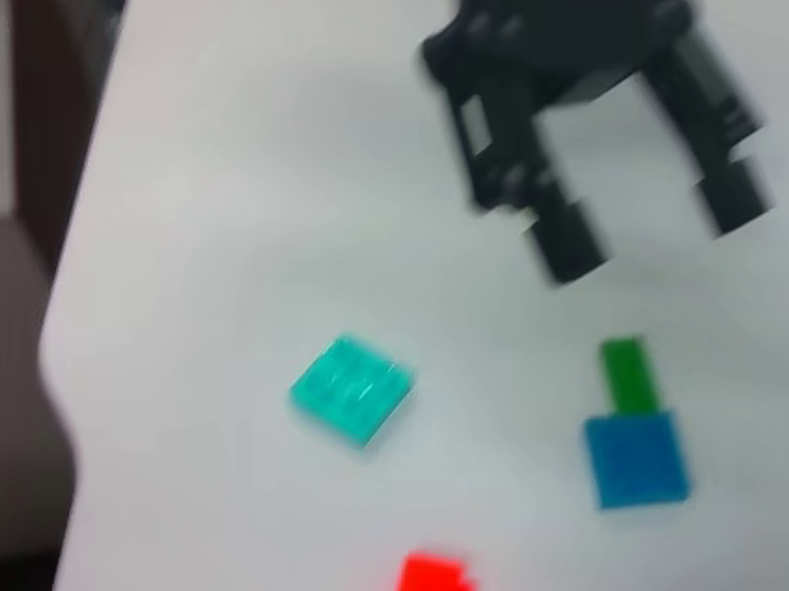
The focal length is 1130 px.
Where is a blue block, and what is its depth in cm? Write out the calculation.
Location: (638, 468)
Opposite edges: (593, 464), (680, 456)
Size in the image = √((680 - 593)² + (464 - 456)²) = 87 px
Physical size ≈ 3.1 cm
Depth = focal length × physical size / size in the image = 1130 × 3.1 / 87 = 40.3 cm
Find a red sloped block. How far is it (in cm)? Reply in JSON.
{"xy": [435, 590], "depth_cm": 35.5}
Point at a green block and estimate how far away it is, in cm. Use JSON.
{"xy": [627, 368], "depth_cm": 41.7}
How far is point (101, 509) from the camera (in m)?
0.376
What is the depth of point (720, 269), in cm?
44.5
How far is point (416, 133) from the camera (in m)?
0.475
